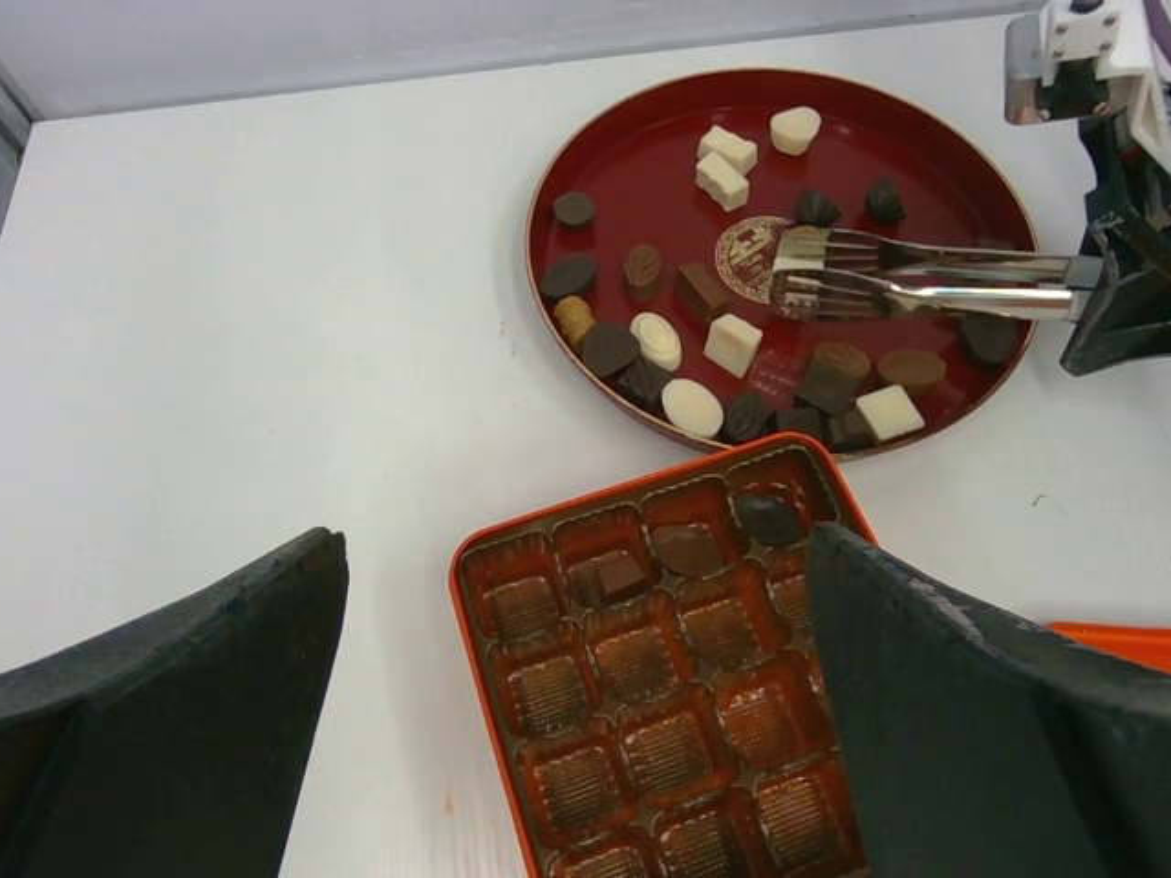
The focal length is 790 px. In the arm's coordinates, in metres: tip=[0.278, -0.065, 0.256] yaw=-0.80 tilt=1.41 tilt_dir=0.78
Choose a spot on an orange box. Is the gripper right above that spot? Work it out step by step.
Orange box: pixel (654, 699)
Spot straight below the gripper: (599, 748)
Gap right in the image ≈ 0.026 m
Gap up in the image ≈ 0.021 m
Image right, in the arm's axes = (cos(yaw), sin(yaw)) = (cos(-0.80), sin(-0.80)) = (0.697, -0.717)
Image up, in the arm's axes = (-sin(yaw), cos(yaw)) = (0.717, 0.697)
Move = gap right × image right + gap up × image up = 0.026 × (0.697, -0.717) + 0.021 × (0.717, 0.697) = (0.033, -0.004) m
Goal = tip + move = (0.278, -0.065) + (0.033, -0.004) = (0.311, -0.069) m
Distance to move = √(0.033² + (-0.004)²) = 0.033 m
Lined up (within 0.02 m)? 0.033 ≥ 0.02, so no
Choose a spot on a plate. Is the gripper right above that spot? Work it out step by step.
Plate: pixel (621, 163)
Spot straight below the gripper: (599, 748)
Gap right in the image ≈ 0.019 m
Gap up in the image ≈ 0.366 m
Image right, in the arm's axes = (cos(yaw), sin(yaw)) = (cos(-0.80), sin(-0.80)) = (0.697, -0.717)
Image up, in the arm's axes = (-sin(yaw), cos(yaw)) = (0.717, 0.697)
Move = gap right × image right + gap up × image up = 0.019 × (0.697, -0.717) + 0.366 × (0.717, 0.697) = (0.276, 0.241) m
Goal = tip + move = (0.278, -0.065) + (0.276, 0.241) = (0.554, 0.176) m
Distance to move = √(0.276² + 0.241²) = 0.366 m
Lined up (within 0.02 m)? 0.366 ≥ 0.02, so no
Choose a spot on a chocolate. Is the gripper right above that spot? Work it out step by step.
Chocolate: pixel (568, 278)
Spot straight below the gripper: (599, 748)
Gap right in the image ≈ -0.014 m
Gap up in the image ≈ 0.259 m
Image right, in the arm's axes = (cos(yaw), sin(yaw)) = (cos(-0.80), sin(-0.80)) = (0.697, -0.717)
Image up, in the arm's axes = (-sin(yaw), cos(yaw)) = (0.717, 0.697)
Move = gap right × image right + gap up × image up = -0.014 × (0.697, -0.717) + 0.259 × (0.717, 0.697) = (0.176, 0.191) m
Goal = tip + move = (0.278, -0.065) + (0.176, 0.191) = (0.454, 0.126) m
Distance to move = √(0.176² + 0.191²) = 0.260 m
Lined up (within 0.02 m)? 0.260 ≥ 0.02, so no
